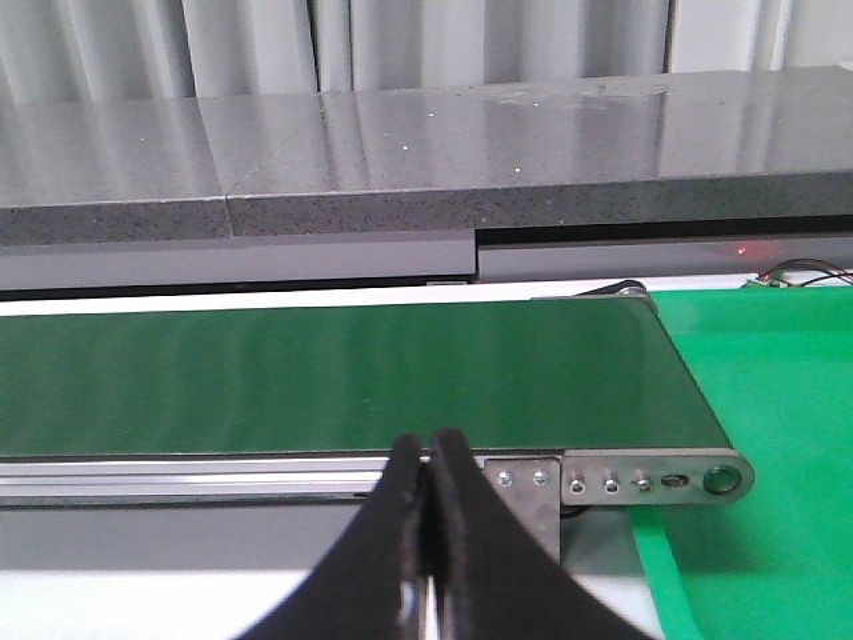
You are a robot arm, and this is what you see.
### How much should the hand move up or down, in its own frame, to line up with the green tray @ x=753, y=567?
down 15.4 cm

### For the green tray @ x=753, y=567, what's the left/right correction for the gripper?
right 15.2 cm

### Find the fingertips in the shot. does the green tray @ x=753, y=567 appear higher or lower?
lower

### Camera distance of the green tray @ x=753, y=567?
31.2 cm

